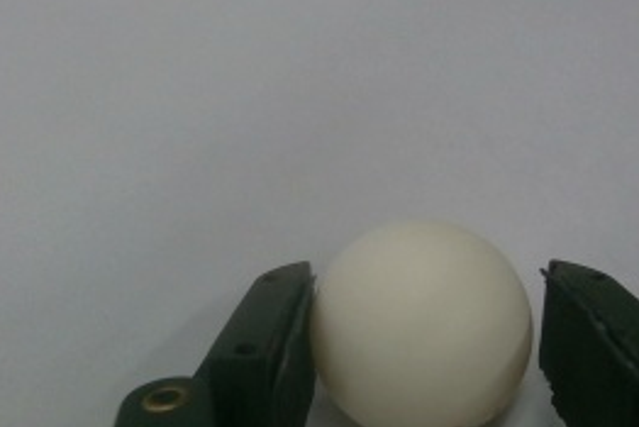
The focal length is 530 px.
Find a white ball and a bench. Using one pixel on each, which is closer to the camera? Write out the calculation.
White ball: at (423, 330), depth ≈ 7.1 cm
Bench: at (106, 125), depth ≈ 14.8 cm
Depths: 7.1 < 14.8
Answer: white ball
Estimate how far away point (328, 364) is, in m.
0.08
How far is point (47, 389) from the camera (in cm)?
10.5
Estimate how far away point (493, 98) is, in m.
0.17
